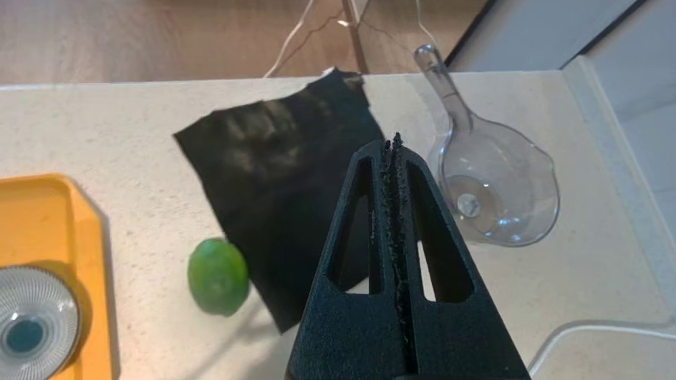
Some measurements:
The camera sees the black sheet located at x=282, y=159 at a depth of 57.7 centimetres.
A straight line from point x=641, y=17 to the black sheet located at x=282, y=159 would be 57.4 centimetres long.
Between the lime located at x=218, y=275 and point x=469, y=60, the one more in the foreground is the lime located at x=218, y=275.
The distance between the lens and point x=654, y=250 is 69.5 centimetres.
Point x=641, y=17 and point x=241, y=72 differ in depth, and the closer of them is point x=641, y=17.
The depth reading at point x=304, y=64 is 169.3 centimetres.
